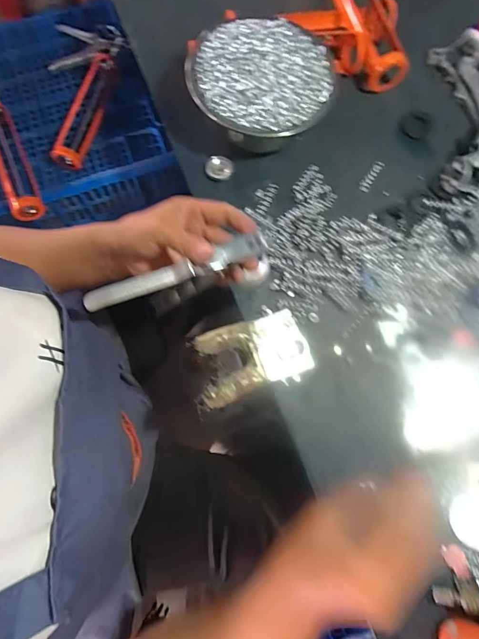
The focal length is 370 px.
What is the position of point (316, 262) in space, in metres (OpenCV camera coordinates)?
(0.098, -0.073, 0.469)

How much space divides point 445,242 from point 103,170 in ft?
2.00

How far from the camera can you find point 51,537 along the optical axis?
0.777ft

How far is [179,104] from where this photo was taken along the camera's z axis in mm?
508

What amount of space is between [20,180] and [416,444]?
788 mm

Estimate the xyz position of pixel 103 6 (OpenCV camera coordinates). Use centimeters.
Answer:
(-30.3, -69.7, 77.7)

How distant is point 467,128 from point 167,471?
0.67 meters

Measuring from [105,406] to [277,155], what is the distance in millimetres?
389

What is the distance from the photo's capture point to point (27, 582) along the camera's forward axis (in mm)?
214

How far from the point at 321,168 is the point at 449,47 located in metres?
0.30

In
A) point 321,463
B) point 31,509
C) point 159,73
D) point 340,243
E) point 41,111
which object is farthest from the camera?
point 41,111

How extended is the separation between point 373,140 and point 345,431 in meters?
0.40

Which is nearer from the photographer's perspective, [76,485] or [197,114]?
[76,485]

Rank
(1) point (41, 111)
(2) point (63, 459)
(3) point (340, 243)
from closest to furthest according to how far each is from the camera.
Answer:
(2) point (63, 459), (3) point (340, 243), (1) point (41, 111)

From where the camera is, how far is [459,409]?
0.43m

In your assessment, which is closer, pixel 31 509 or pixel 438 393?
pixel 31 509

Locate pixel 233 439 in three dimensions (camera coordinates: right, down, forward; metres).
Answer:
(-0.009, 0.184, 0.576)

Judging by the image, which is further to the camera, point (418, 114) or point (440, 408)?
point (418, 114)

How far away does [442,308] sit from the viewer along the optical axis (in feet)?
1.51

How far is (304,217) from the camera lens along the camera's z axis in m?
0.48

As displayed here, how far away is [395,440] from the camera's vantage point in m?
0.43

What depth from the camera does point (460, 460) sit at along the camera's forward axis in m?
0.42

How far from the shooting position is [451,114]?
54.6cm
